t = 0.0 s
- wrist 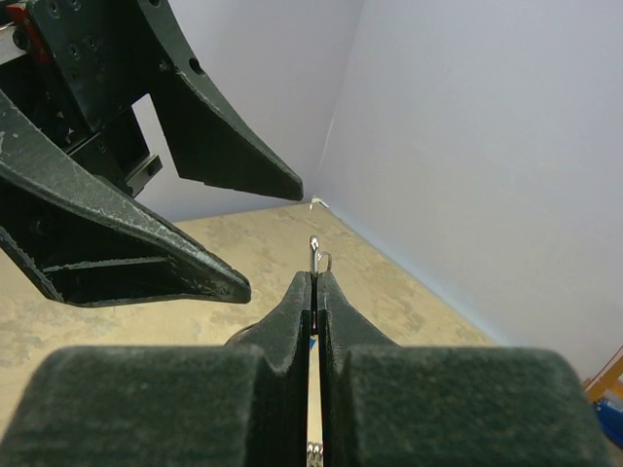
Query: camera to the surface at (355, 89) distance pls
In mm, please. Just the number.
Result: 876
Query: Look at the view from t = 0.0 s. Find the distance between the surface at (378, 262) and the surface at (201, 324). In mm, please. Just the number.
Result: 402
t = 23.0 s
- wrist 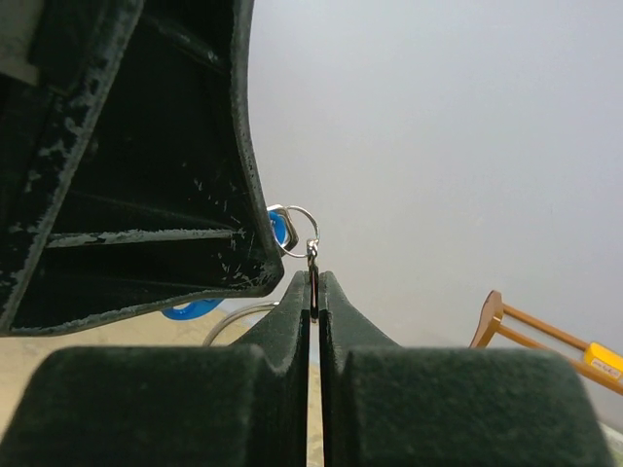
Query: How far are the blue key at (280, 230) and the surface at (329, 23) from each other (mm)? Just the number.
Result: 690
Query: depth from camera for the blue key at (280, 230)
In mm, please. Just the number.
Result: 121
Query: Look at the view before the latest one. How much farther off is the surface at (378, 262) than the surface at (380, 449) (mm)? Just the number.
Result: 791
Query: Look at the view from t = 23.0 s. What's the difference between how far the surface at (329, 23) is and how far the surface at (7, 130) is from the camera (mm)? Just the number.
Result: 644
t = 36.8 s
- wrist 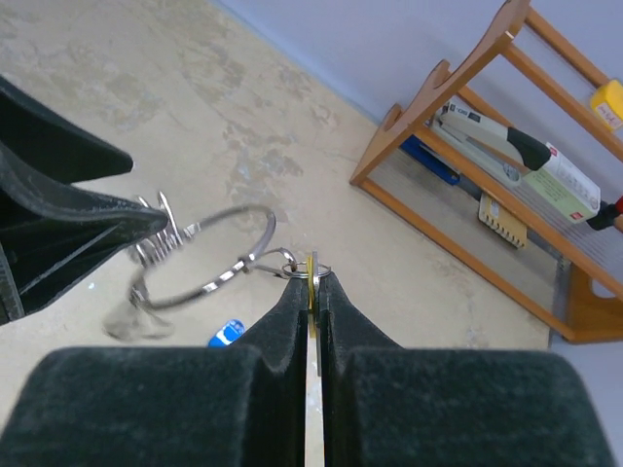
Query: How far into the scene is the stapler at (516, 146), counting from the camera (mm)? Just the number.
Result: 469
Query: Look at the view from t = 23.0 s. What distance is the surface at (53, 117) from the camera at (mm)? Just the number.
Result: 47
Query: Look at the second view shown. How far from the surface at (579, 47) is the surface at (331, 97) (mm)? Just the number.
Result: 393
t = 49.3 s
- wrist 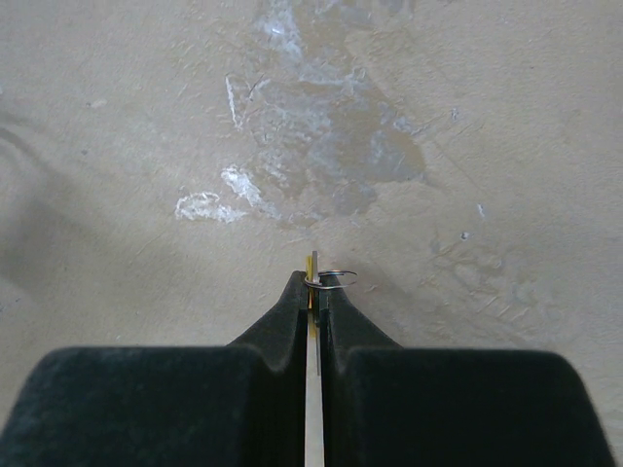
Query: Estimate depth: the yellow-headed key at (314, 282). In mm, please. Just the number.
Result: 128
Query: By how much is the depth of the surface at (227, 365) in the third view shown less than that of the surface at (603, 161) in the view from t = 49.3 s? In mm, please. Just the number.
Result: 132
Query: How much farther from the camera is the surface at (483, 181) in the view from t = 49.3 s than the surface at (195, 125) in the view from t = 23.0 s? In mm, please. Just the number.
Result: 95
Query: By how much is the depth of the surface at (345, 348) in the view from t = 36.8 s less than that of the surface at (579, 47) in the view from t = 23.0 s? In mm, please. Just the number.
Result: 478
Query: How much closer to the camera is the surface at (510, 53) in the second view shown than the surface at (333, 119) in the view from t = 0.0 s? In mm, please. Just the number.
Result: 355
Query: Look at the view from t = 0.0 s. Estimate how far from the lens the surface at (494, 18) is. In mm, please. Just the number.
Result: 623
